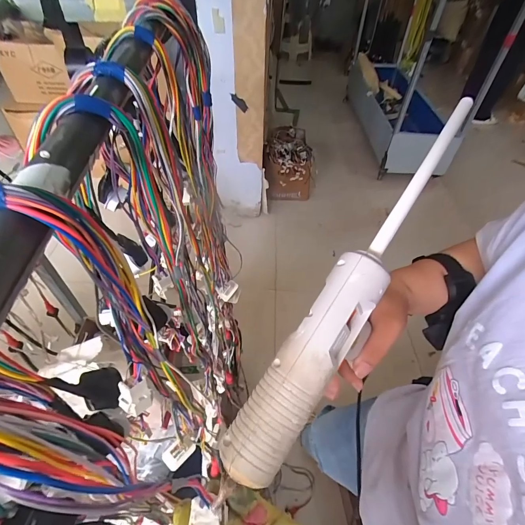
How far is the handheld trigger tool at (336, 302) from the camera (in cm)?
23.5
